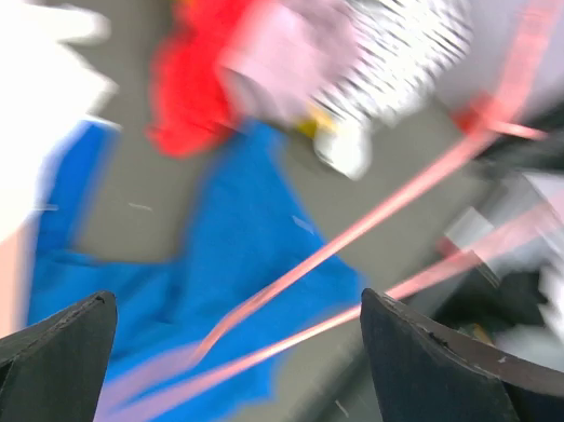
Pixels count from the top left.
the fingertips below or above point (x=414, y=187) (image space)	below
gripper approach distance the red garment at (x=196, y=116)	37.2 centimetres
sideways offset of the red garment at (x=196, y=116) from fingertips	left: 5.0 centimetres
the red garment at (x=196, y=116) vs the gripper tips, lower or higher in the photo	higher
